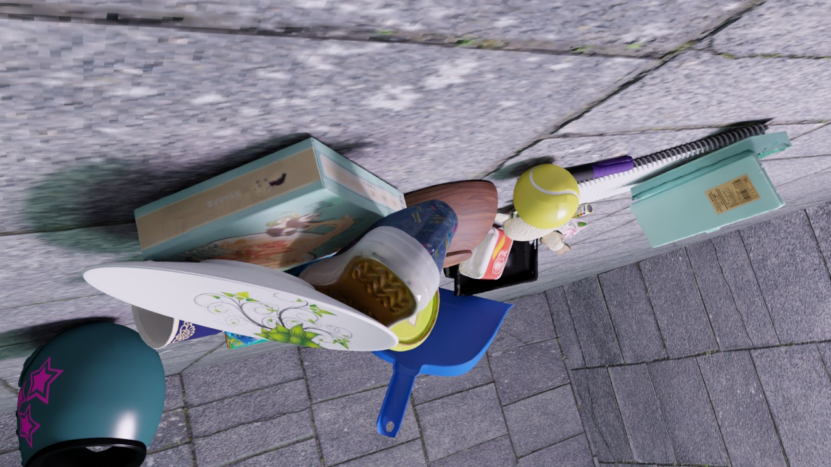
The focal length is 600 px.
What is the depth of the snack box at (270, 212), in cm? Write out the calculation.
Edges: (144, 258), (364, 169)
Real size ≈ 19.2 cm
Size in pixels = √((364 − 144)² + (258 − 169)²) = 237 px
Depth = focal length × real size ÷ size in pixels = 600 × 19.2 ÷ 237 = 48.6 cm
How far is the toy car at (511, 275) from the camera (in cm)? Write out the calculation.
Edges: (445, 277), (538, 256)
Real size ≈ 15.5 cm
Size in pixels = √((538 − 445)² + (277 − 256)²) = 95 px
Depth = focal length × real size ÷ size in pixels = 600 × 15.5 ÷ 95 = 97.9 cm
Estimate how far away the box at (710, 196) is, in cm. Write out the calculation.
Edges: (632, 200), (790, 145)
Real size ≈ 20.1 cm
Size in pixels = √((790 − 632)² + (200 − 145)²) = 167 px
Depth = focal length × real size ÷ size in pixels = 600 × 20.1 ÷ 167 = 72.2 cm
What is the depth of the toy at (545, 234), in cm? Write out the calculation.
Edges: (495, 218), (569, 250)
Real size ≈ 10.6 cm
Size in pixels = √((569 − 495)² + (250 − 218)²) = 81 px
Depth = focal length × real size ÷ size in pixels = 600 × 10.6 ÷ 81 = 78.5 cm
